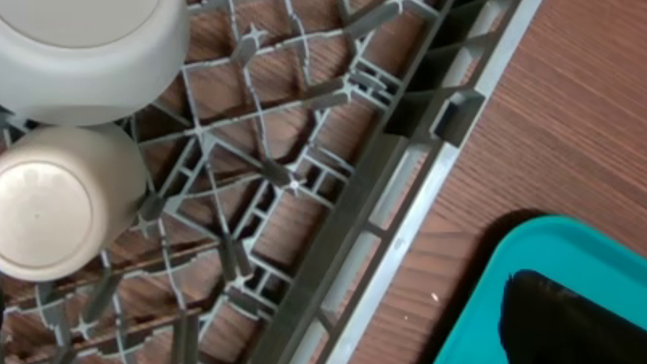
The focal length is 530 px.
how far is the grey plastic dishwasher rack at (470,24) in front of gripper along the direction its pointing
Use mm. 226
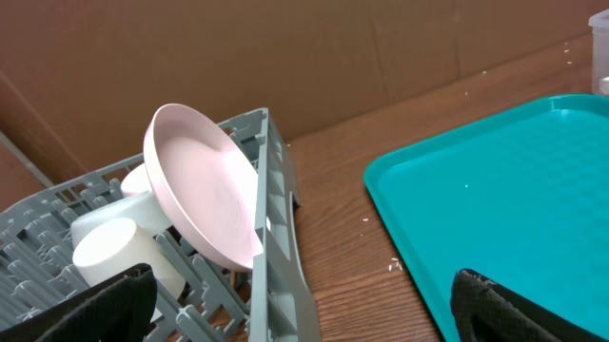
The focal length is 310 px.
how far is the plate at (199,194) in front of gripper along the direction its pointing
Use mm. 174
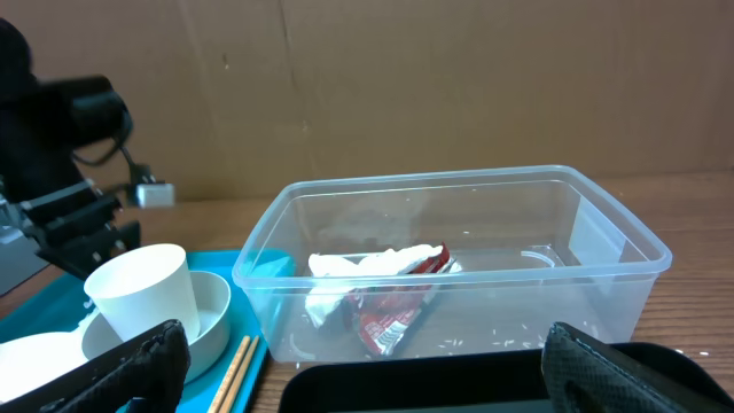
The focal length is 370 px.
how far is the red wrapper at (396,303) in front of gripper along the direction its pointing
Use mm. 151
